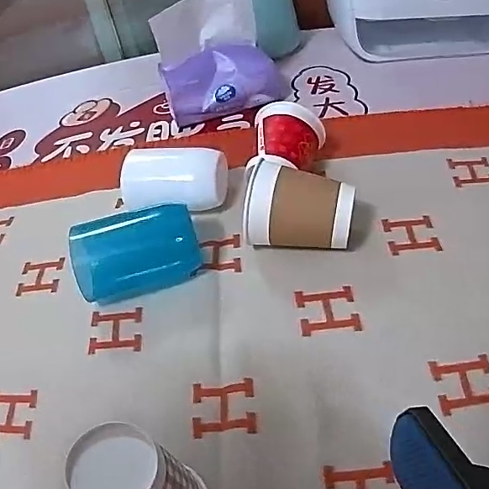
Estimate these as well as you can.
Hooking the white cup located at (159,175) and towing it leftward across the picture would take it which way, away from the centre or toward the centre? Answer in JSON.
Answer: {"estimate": "away from the centre"}
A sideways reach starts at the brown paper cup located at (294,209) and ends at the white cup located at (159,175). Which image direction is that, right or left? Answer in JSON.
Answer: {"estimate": "left"}
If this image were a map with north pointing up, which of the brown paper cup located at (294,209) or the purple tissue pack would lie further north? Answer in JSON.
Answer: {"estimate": "the purple tissue pack"}
